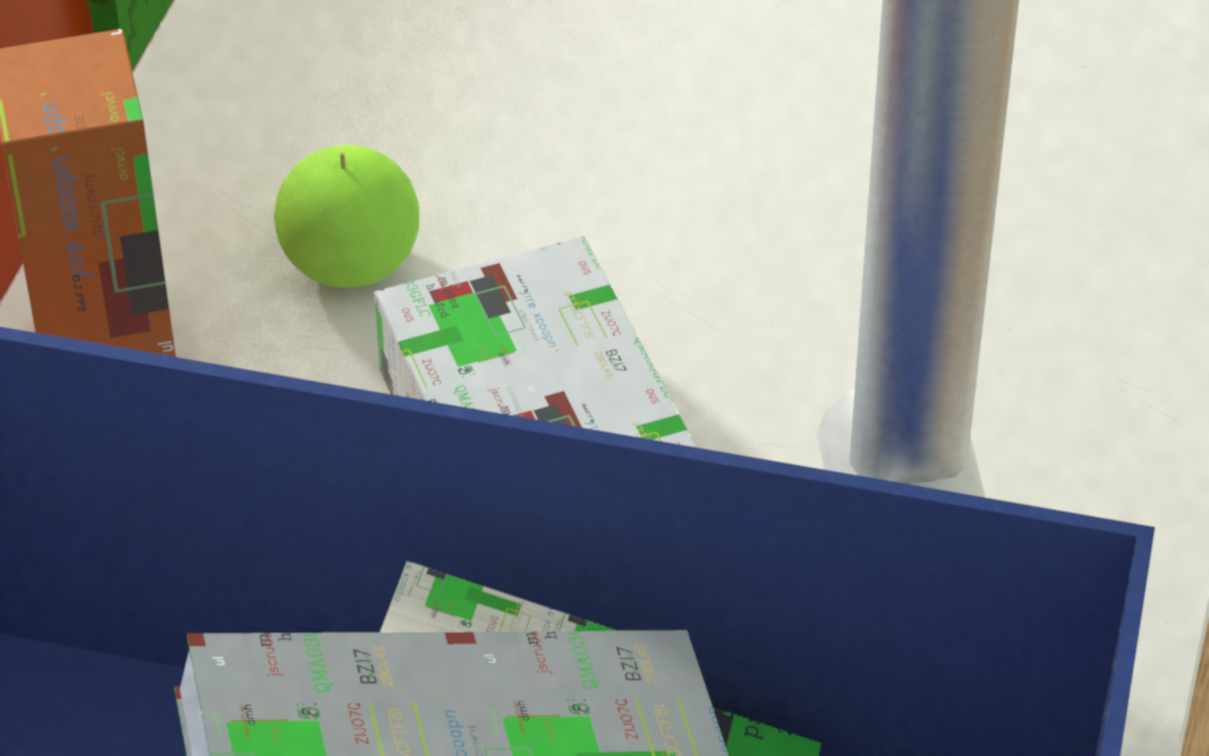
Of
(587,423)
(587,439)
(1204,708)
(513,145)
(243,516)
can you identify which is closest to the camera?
(587,439)

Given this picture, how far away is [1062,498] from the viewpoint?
166.7 centimetres

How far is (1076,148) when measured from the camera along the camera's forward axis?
6.054ft

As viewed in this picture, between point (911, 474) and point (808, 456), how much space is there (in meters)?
0.187

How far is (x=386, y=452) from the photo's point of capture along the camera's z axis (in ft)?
4.705

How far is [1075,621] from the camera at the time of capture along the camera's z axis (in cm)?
141.1

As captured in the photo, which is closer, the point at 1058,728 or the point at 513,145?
the point at 1058,728

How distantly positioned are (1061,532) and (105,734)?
0.482 m

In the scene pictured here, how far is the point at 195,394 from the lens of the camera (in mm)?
1436

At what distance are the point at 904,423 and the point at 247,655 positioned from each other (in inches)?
13.27

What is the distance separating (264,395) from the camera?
4.676 ft

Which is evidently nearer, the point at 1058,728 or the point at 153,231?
the point at 1058,728

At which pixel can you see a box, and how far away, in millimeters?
(84,192), 1600 millimeters

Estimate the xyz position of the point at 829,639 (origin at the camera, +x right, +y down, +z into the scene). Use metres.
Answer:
(0.101, 0.117, 1.458)

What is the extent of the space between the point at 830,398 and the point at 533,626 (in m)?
0.362

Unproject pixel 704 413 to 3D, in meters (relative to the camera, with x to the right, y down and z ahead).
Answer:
(0.052, 0.019, 1.707)

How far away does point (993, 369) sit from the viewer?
172.8 cm

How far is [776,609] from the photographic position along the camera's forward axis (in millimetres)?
1451
